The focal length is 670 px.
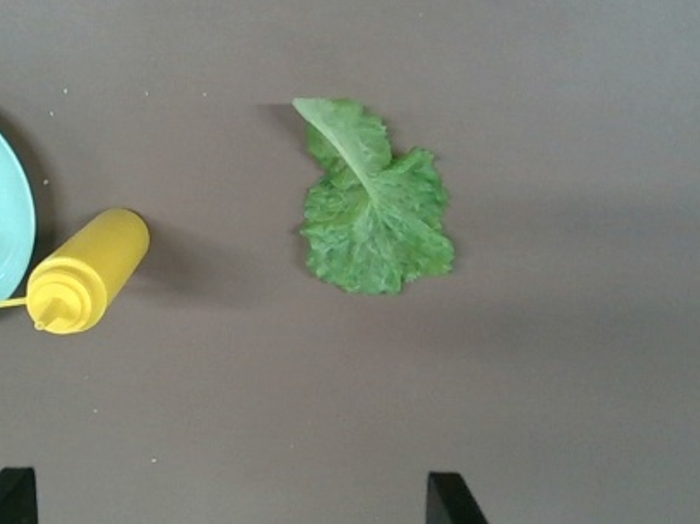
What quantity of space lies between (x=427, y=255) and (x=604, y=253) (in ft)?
0.463

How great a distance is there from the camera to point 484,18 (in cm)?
48.1

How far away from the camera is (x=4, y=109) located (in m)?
0.472

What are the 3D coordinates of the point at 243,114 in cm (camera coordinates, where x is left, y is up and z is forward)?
(8.0, 11.0, 48.7)

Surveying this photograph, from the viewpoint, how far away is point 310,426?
570mm

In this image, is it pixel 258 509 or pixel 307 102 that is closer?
pixel 307 102

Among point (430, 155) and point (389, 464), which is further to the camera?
point (389, 464)

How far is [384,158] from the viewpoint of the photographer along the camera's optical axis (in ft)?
1.625

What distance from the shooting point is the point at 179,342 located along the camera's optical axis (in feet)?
1.766

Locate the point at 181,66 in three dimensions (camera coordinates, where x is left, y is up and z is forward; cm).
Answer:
(12.3, 14.4, 47.3)

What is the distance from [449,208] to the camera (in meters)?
0.521

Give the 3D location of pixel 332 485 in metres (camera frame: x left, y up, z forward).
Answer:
(0.016, -0.195, 0.588)

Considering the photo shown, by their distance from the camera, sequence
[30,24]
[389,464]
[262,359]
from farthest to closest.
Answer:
[389,464] → [262,359] → [30,24]

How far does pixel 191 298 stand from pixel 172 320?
0.025 m

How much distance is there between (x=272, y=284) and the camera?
52.9 cm

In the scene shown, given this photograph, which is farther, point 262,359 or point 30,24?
point 262,359

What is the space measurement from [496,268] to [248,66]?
0.811ft

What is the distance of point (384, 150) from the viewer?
49.3 cm

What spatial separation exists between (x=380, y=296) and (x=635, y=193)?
20.9cm

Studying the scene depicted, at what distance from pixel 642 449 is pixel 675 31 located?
34.1 centimetres

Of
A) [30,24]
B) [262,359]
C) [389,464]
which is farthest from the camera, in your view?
[389,464]

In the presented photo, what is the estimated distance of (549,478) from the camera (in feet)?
1.966

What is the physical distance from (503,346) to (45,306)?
0.358m
